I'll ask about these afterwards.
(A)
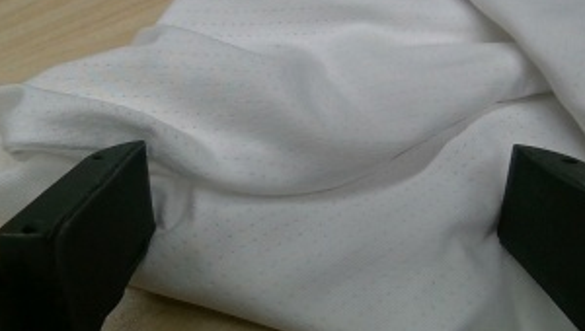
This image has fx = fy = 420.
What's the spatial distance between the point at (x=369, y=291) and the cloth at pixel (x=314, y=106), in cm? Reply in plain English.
Going straight from the point at (x=369, y=291) to the cloth at pixel (x=314, y=106) covers 4.1 cm.

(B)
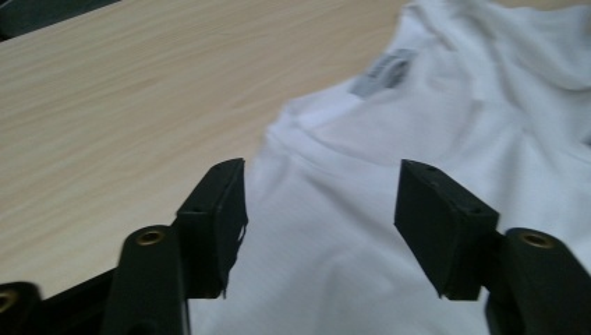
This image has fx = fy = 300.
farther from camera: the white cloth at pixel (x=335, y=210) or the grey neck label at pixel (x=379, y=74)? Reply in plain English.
When the white cloth at pixel (x=335, y=210) and the grey neck label at pixel (x=379, y=74) are compared by camera distance, the farther is the grey neck label.

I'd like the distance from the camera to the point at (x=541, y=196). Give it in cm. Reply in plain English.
In camera coordinates, the point at (x=541, y=196) has a depth of 16.9 cm.

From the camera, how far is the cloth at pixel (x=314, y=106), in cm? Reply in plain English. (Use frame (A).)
The estimated depth of the cloth at pixel (x=314, y=106) from the camera is 9.6 cm.

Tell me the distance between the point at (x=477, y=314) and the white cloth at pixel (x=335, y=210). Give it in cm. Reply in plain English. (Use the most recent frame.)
The white cloth at pixel (x=335, y=210) lies at a distance from the point at (x=477, y=314) of about 8.3 cm.

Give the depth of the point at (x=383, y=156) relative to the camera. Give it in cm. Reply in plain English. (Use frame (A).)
The estimated depth of the point at (x=383, y=156) from the camera is 9.6 cm.

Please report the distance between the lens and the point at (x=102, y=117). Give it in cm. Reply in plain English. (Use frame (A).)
The camera's distance to the point at (x=102, y=117) comes out to 9.1 cm.

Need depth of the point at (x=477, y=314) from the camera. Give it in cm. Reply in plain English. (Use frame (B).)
The point at (x=477, y=314) lies at roughly 14.1 cm from the camera.

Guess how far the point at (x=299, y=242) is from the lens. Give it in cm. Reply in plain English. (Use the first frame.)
Judging by eye, the point at (x=299, y=242) is 8.8 cm from the camera.

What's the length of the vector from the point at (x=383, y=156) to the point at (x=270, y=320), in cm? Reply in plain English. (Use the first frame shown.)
The point at (x=270, y=320) lies at a distance from the point at (x=383, y=156) of about 4.3 cm.

